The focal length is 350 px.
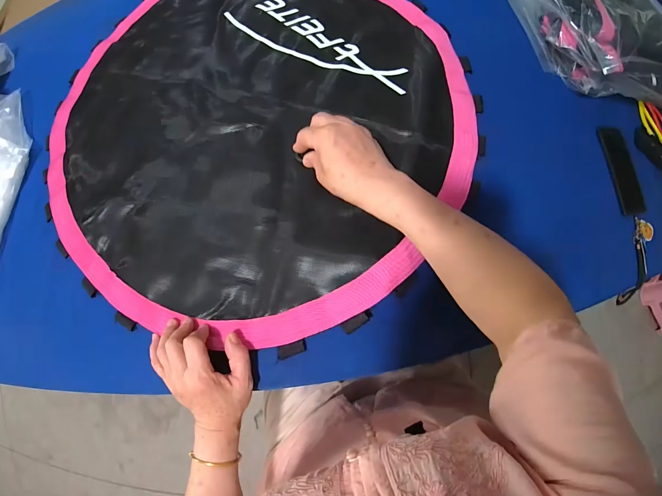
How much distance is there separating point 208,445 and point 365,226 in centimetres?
33.8

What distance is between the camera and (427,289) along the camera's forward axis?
0.42m

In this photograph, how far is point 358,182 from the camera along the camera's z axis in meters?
0.36

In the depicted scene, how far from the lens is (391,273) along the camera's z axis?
1.344 ft

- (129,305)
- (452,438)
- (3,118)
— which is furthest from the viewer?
(3,118)

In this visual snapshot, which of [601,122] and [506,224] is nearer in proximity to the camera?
[506,224]

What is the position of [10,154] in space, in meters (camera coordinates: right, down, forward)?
(-0.596, -0.167, 0.433)

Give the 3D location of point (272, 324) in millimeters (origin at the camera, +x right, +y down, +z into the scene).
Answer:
(-70, 93, 415)

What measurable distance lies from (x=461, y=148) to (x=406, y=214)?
0.627 feet

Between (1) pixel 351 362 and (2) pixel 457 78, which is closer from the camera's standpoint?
(1) pixel 351 362

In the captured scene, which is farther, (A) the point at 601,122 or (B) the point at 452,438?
(A) the point at 601,122

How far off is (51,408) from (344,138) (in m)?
1.48

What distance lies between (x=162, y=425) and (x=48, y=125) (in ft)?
3.36

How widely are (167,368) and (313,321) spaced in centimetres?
18.2

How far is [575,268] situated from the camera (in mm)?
438

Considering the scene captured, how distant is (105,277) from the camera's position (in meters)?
0.42

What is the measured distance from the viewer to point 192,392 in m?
0.35

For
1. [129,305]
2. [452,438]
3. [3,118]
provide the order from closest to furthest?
[452,438], [129,305], [3,118]

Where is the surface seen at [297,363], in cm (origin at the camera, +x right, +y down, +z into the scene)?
(-4.0, 14.2, 41.5)

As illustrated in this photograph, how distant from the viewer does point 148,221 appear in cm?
46.2

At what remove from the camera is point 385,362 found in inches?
16.92

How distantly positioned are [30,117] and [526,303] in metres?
0.90

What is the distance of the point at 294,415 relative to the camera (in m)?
0.51
